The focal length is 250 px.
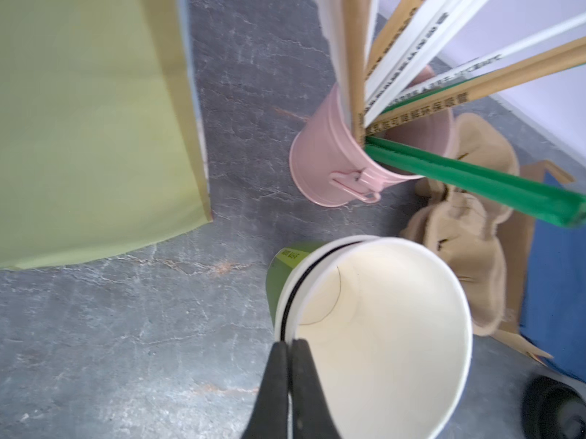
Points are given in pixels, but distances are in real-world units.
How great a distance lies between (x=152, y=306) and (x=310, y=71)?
0.942ft

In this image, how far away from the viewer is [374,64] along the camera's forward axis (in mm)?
173

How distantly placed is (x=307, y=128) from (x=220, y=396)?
0.239 metres

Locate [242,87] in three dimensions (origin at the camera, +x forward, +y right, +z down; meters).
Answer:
(0.262, -0.055, -0.134)

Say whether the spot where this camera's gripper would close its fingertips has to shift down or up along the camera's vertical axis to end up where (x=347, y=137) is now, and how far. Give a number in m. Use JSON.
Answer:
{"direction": "up", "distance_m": 0.100}

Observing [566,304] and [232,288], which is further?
[566,304]

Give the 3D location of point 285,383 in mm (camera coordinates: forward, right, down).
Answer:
(72, -2, 44)

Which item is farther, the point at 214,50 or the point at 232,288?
the point at 214,50

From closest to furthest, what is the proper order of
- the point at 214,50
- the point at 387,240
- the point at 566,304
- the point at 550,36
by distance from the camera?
the point at 387,240 < the point at 550,36 < the point at 214,50 < the point at 566,304

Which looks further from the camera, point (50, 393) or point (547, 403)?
point (547, 403)

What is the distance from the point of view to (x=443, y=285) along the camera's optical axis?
120 millimetres

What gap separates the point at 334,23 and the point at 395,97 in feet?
0.455

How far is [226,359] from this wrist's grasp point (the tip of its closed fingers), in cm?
16.3

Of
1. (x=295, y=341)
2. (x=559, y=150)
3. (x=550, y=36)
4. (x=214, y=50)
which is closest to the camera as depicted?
(x=295, y=341)

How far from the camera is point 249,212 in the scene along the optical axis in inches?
9.84

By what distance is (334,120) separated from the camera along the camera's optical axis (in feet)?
0.552

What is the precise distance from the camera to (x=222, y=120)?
0.826 ft

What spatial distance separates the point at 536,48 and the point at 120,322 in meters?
0.343

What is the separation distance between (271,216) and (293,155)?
0.064 m

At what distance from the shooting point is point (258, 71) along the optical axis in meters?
0.270

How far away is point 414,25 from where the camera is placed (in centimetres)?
15.6

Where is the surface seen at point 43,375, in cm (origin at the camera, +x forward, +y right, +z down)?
(18.7, -19.6, 11.4)

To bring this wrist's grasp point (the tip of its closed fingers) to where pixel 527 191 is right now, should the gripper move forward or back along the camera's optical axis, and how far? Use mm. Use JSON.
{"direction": "forward", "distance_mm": 30}

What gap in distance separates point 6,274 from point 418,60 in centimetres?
34.3

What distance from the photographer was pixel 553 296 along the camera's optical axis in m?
0.302

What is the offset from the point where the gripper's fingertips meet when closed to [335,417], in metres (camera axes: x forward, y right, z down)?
(0.024, 0.024, 0.037)

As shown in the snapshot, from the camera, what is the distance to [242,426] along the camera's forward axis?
0.744 feet
